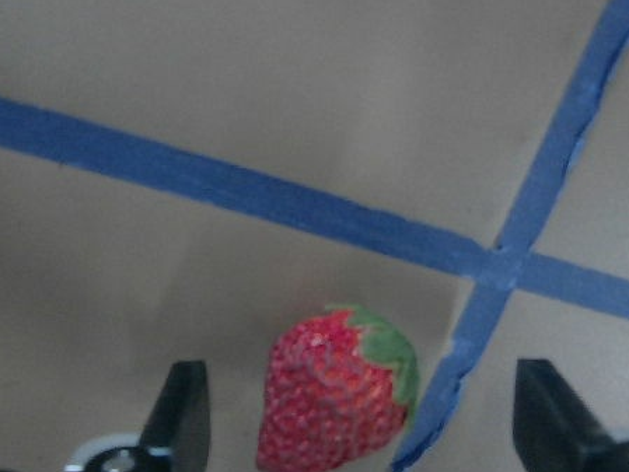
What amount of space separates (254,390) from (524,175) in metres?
0.079

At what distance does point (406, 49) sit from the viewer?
132mm

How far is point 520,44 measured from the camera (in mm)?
135

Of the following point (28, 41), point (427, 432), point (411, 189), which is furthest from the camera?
point (427, 432)

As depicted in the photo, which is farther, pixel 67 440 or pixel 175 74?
pixel 67 440

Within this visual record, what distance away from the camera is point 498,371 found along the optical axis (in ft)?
0.537

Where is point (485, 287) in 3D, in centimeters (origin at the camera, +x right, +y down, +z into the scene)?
(4.0, 1.2, 15.4)

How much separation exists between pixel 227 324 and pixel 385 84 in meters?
0.062

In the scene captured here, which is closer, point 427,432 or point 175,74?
point 175,74

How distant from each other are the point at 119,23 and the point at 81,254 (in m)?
0.047

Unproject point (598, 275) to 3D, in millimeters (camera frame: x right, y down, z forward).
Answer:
(69, 9, 158)

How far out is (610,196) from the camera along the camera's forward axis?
0.496 ft

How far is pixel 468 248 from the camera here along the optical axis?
0.150 m

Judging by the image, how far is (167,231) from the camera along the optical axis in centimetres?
13.7

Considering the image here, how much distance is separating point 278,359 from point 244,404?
28mm

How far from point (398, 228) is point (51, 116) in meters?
0.075

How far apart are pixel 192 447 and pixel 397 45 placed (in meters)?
0.089

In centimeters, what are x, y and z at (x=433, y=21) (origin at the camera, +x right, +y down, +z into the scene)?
(2.4, -4.3, 13.0)

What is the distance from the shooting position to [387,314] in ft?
0.500

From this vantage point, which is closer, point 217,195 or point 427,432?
point 217,195

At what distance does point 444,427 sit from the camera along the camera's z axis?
16.7 centimetres

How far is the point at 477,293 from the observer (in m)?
0.154

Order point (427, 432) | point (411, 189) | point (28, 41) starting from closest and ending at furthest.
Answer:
point (28, 41)
point (411, 189)
point (427, 432)
